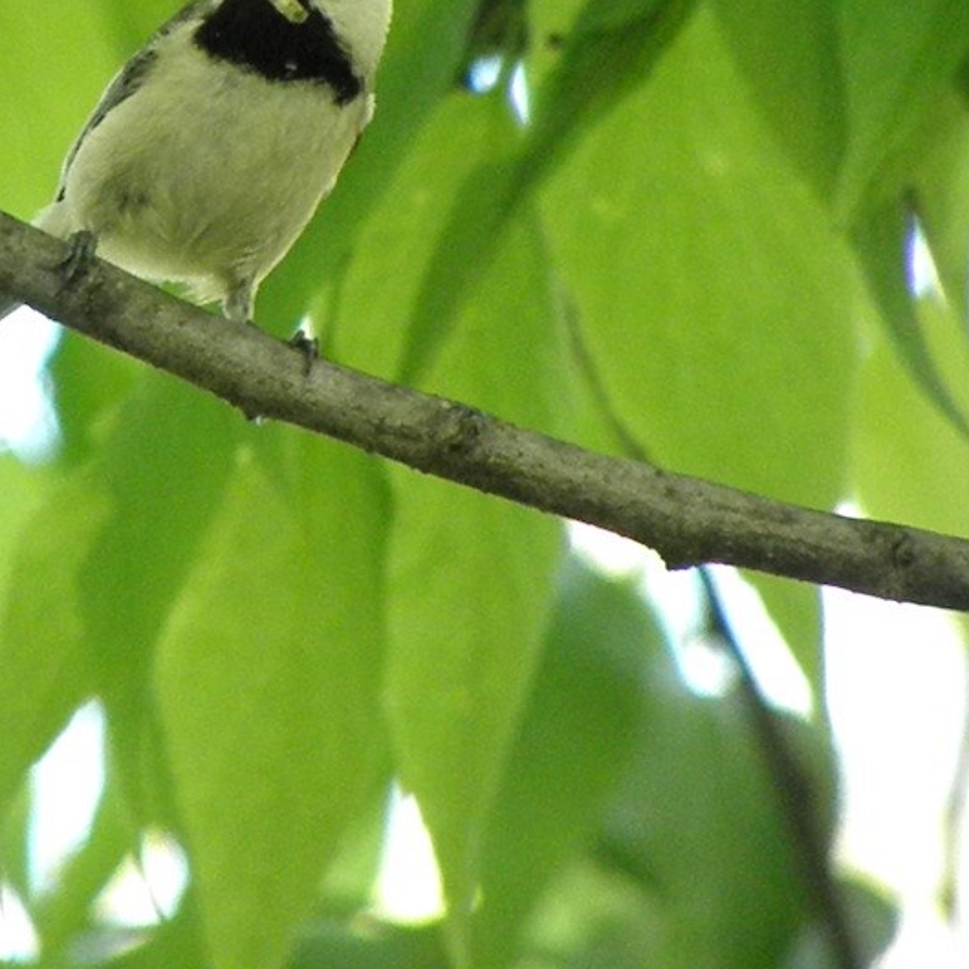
pixel [132, 499] further than 0.7 m from cam
Reply YES or NO.

NO

The blurred leaf @ [711, 297] is how far from the green leaf @ [471, 565]?

0.050 m

Estimate the camera's range to the green leaf @ [471, 565].

0.459 m

depth from camera for the blurred leaf @ [711, 297]

0.465 m

whats closer to the camera pixel [759, 202] or pixel [273, 202]

Pixel [759, 202]

How much distance separates the camera from pixel [206, 772]?

0.449 m

